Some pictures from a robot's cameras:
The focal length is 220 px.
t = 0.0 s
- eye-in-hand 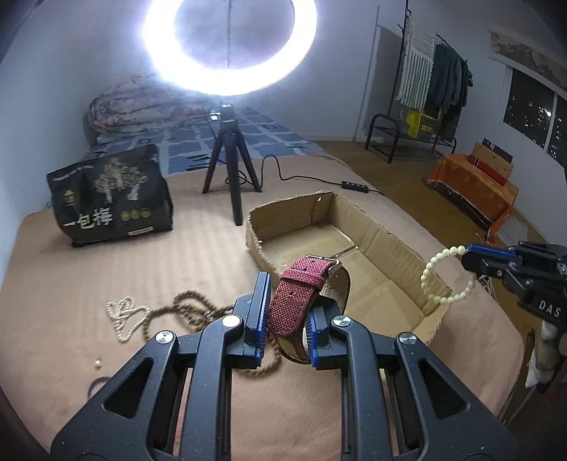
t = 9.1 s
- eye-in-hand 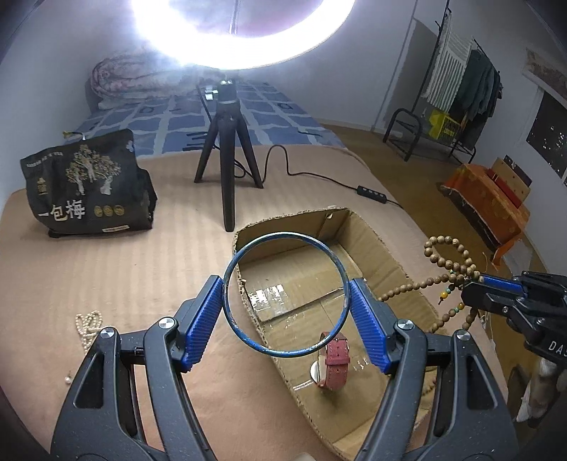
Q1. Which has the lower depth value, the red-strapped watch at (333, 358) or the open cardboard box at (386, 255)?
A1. The red-strapped watch.

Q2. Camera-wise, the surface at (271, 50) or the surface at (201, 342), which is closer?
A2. The surface at (201, 342).

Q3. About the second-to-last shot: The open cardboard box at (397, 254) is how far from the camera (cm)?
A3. 28.2 centimeters.

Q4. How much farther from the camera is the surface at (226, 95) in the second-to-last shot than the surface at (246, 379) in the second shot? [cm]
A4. 11.9 centimeters.

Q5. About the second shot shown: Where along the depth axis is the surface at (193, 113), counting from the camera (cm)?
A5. 64.7 centimeters.

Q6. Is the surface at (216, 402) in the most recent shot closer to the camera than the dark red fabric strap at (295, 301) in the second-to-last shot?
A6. No.

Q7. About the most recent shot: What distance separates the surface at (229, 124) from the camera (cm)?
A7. 25.2 centimeters.

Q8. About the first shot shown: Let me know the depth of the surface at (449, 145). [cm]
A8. 213.0 centimeters.

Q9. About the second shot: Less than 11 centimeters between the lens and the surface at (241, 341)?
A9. No.

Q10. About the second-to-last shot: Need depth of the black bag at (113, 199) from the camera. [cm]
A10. 27.0 centimeters.

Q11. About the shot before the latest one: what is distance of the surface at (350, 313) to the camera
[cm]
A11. 24.6 centimeters.

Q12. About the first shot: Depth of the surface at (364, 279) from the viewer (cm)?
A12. 29.3 centimeters.

